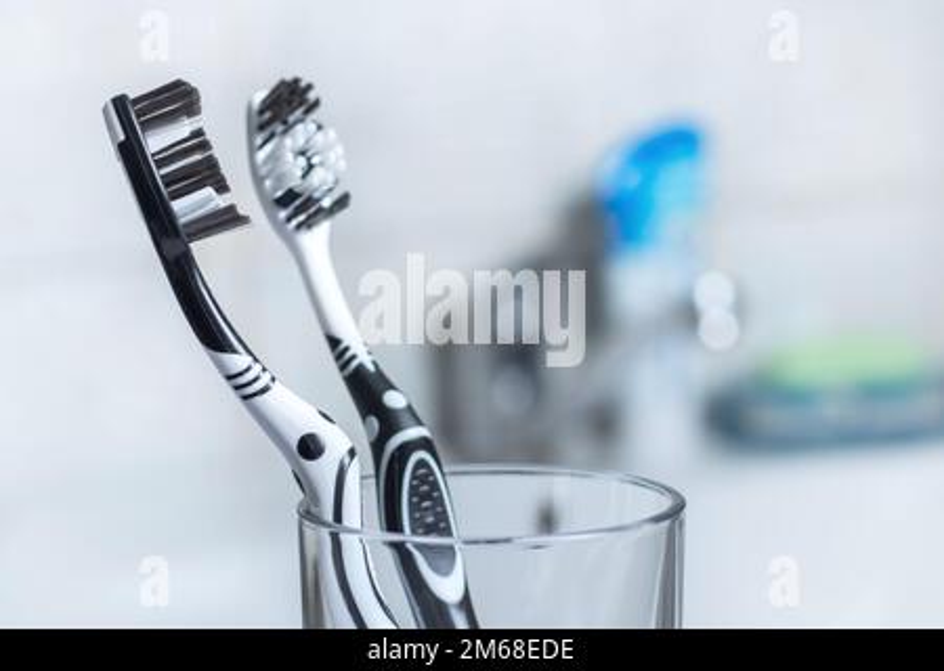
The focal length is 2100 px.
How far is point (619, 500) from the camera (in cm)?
41.6
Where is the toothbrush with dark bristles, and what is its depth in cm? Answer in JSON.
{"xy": [378, 401], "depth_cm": 41.2}
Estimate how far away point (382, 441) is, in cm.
40.9
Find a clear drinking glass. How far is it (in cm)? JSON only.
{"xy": [533, 550], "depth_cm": 37.5}
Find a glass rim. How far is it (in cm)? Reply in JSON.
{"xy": [521, 539], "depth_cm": 37.4}
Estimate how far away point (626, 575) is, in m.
0.39
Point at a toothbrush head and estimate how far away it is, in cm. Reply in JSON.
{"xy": [173, 164], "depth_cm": 42.7}
